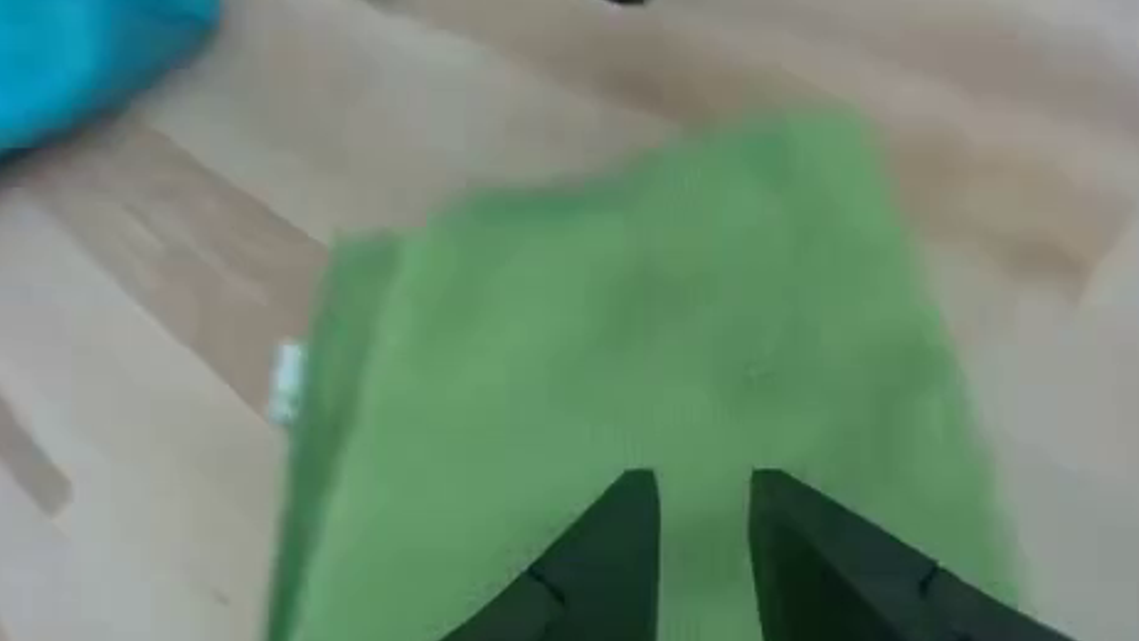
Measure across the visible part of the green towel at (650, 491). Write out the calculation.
Physical size ≈ 15.4 cm
Edge pixels: (275, 593), (966, 406)
Apparent size = √((966 − 275)² + (593 − 406)²) = 716 px
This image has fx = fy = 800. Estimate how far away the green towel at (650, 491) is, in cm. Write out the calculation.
Distance = focal length × physical size ÷ apparent size = 800 × 15.4 ÷ 716 = 17.2 cm
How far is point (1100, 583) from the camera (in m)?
0.143
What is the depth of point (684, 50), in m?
0.248
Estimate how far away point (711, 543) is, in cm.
16.0
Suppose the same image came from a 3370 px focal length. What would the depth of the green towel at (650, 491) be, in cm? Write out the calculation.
Distance = focal length × physical size ÷ apparent size = 3370 × 15.4 ÷ 716 = 72.5 cm
